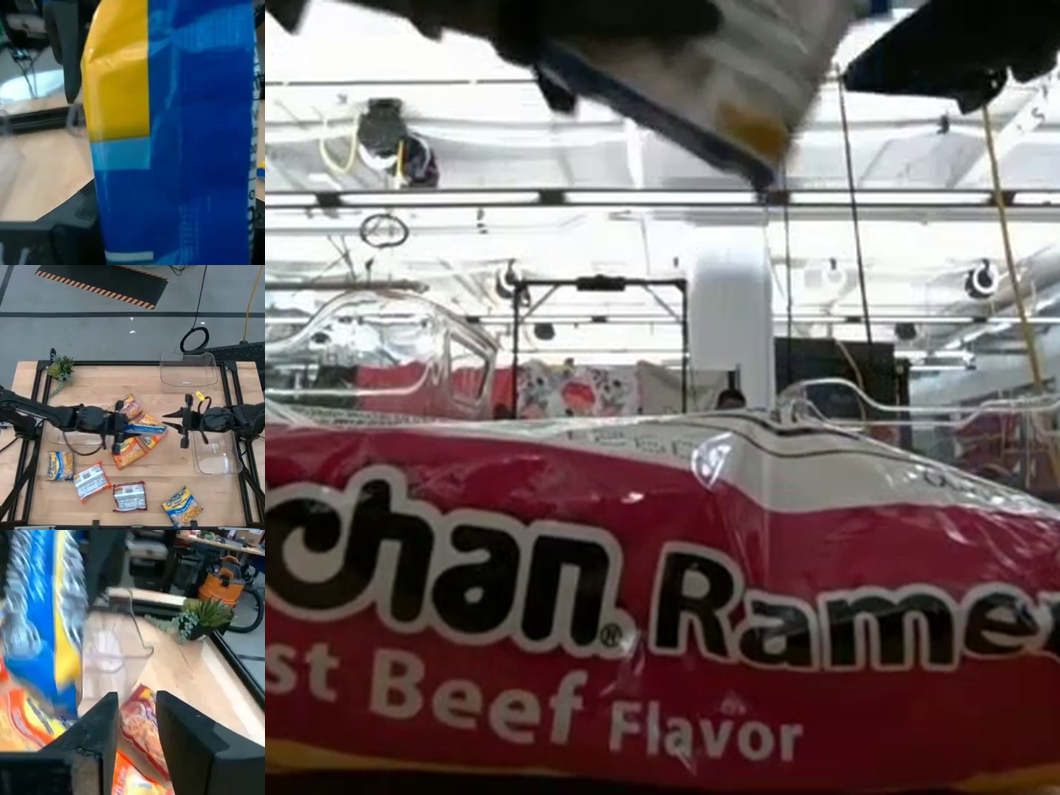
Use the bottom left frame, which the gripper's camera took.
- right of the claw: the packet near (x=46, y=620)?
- no
